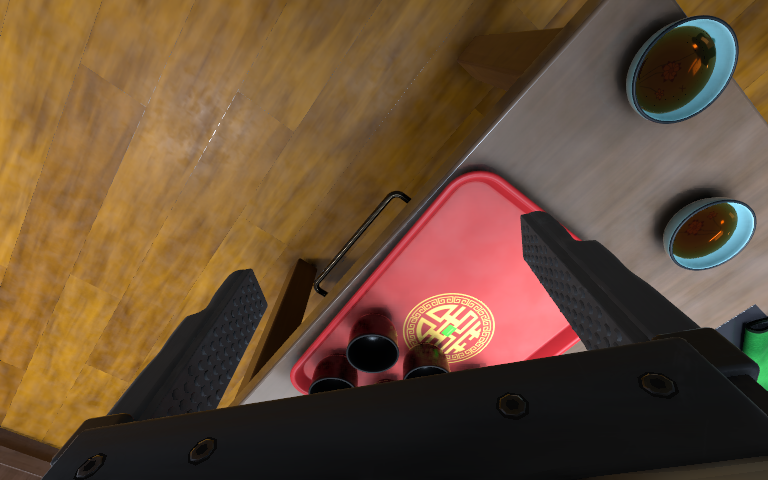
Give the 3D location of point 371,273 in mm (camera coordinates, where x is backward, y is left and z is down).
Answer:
(-437, 15, 40)

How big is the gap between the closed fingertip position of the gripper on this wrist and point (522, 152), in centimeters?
27.4

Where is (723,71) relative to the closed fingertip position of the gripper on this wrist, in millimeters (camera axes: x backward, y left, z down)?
(-156, -286, -152)

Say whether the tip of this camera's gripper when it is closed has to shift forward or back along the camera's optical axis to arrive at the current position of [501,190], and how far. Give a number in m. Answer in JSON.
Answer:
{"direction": "forward", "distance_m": 0.222}

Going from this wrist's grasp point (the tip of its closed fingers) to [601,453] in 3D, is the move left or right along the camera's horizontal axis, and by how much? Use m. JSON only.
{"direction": "right", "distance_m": 0.027}

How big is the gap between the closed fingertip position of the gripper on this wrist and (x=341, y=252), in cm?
36.7

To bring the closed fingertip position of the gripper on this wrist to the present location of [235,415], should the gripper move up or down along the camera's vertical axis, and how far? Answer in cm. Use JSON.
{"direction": "down", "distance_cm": 2.2}

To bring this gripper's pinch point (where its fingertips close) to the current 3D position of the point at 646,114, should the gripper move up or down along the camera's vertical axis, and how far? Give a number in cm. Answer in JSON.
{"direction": "up", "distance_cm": 11.9}

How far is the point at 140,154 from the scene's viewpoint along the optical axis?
38.98 inches

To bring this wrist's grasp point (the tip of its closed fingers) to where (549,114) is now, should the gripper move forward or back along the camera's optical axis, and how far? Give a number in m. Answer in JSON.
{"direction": "forward", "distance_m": 0.198}

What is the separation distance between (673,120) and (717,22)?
7.5 centimetres

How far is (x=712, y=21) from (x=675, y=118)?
0.074m

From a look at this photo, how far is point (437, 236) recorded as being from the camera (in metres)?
0.410

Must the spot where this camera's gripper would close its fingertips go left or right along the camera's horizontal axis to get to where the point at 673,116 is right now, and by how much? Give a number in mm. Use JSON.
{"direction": "right", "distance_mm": 259}

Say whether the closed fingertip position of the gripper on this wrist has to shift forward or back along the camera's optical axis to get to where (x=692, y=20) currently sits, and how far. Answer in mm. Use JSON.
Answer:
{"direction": "forward", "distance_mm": 133}

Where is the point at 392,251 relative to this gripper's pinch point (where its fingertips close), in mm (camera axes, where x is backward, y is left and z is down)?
(-248, -8, 3)

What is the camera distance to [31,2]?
2.711ft

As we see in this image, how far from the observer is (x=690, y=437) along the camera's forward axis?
0.046 m

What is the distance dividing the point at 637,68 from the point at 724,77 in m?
0.078

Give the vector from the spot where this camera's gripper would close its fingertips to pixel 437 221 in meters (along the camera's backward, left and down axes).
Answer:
(-0.248, -0.058, -0.030)
